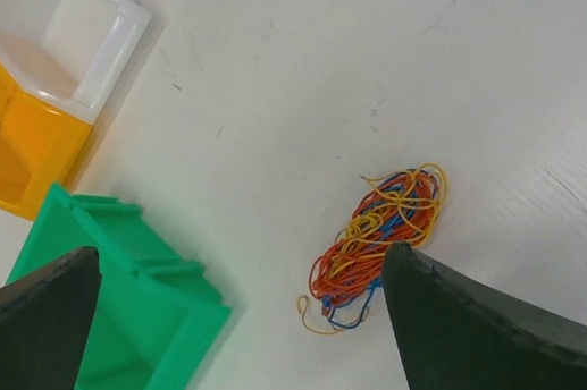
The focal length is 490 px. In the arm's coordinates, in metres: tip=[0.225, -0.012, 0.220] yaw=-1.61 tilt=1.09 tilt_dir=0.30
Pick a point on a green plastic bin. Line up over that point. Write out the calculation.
Green plastic bin: pixel (151, 339)
Where the gripper would land: (409, 244)
Offset right in the picture: about -0.228 m
Offset up in the picture: about -0.086 m
Picture right, in the arm's axes = (cos(yaw), sin(yaw)) = (cos(-1.61), sin(-1.61)) = (-0.039, -0.999)
Picture up, in the arm's axes = (-sin(yaw), cos(yaw)) = (0.999, -0.039)
Move = offset right * picture right + offset up * picture up = -0.228 * (-0.039, -0.999) + (-0.086) * (0.999, -0.039) = (-0.077, 0.231) m
New position = tip + move = (0.225, -0.012) + (-0.077, 0.231) = (0.148, 0.219) m
Distance to move = sqrt((-0.077)^2 + 0.231^2) = 0.243 m
Lined up already (within 0.02 m)? 0.243 >= 0.02, so no
